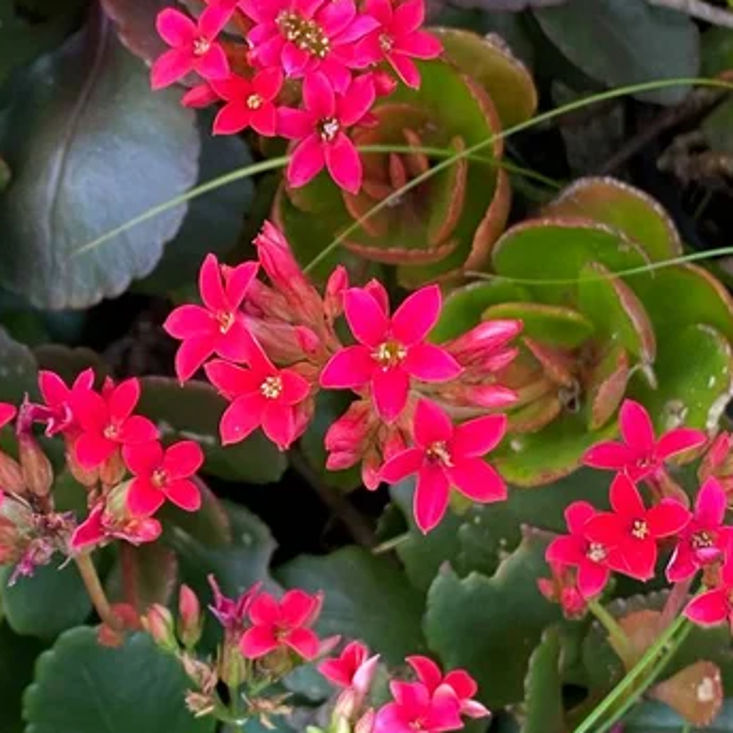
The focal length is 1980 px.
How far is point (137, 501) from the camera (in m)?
0.240
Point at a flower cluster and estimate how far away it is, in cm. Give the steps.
Location: (356, 356)
Opposite edges: (186, 305), (501, 437)
Size in pixels = sqrt((501 - 186)**2 + (437 - 305)**2) = 342 px
Real size ~ 3.9 cm
Depth = focal length * real size / size in pixels = 1980 * 3.9 / 342 = 22.6 cm
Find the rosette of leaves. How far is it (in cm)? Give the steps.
Location: (425, 169)
Opposite edges: (331, 263), (514, 58)
Size in pixels = sqrt((514 - 331)**2 + (263 - 58)**2) = 275 px
Real size ~ 4.1 cm
Depth = focal length * real size / size in pixels = 1980 * 4.1 / 275 = 29.5 cm
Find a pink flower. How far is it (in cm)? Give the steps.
Location: (391, 348)
Opposite edges: (373, 401), (431, 284)
Size in pixels = sqrt((431 - 373)**2 + (401 - 284)**2) = 131 px
Real size ~ 1.4 cm
Depth = focal length * real size / size in pixels = 1980 * 1.4 / 131 = 21.2 cm
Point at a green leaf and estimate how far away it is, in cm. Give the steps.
Location: (86, 175)
Opposite edges: (50, 307), (109, 24)
Size in pixels = sqrt((109 - 50)**2 + (307 - 24)**2) = 289 px
Real size ~ 4.5 cm
Depth = focal length * real size / size in pixels = 1980 * 4.5 / 289 = 30.8 cm
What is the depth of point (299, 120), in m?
0.241
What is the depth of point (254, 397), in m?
0.223
